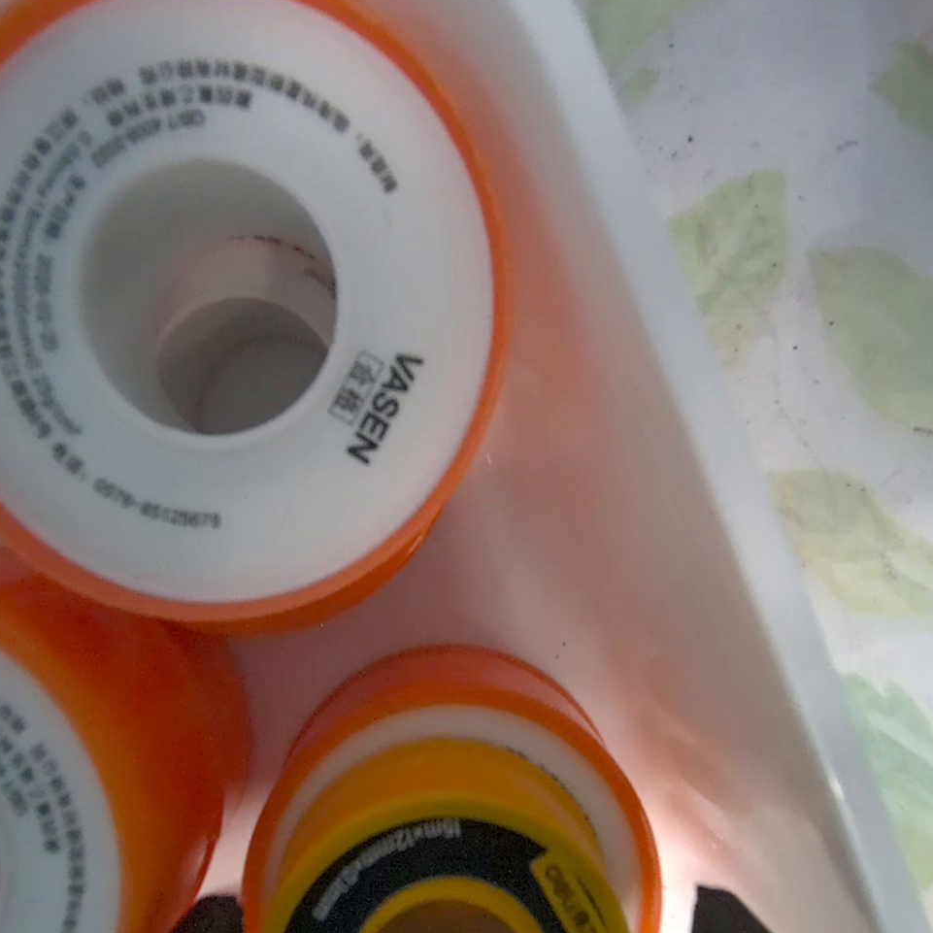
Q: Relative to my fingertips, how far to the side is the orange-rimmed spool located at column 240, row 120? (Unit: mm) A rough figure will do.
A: That's 24 millimeters to the left.
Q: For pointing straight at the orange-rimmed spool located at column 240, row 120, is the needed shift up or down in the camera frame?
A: Up in the wrist-cam view.
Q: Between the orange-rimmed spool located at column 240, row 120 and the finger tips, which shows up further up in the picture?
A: The orange-rimmed spool located at column 240, row 120 is further up in the picture.
